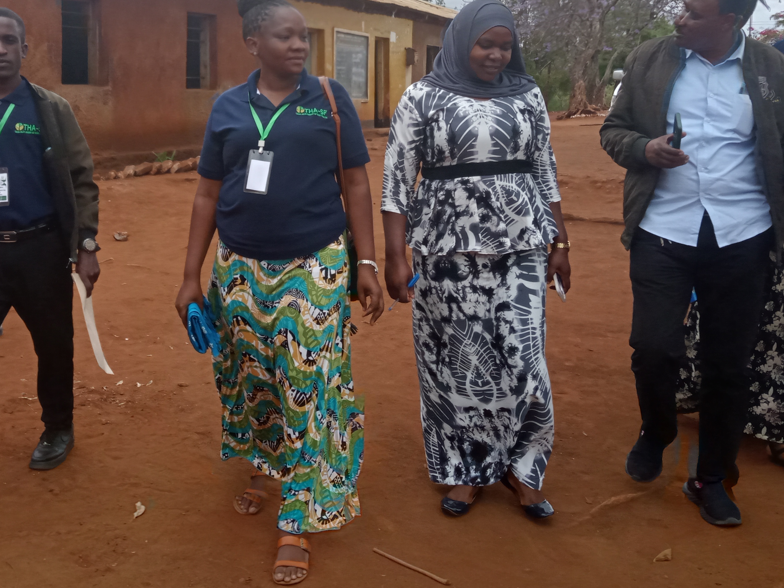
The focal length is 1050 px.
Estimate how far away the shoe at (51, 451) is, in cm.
381.0
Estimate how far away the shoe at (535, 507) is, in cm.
341.0
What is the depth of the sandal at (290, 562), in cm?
295.0
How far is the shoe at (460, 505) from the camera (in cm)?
343.0
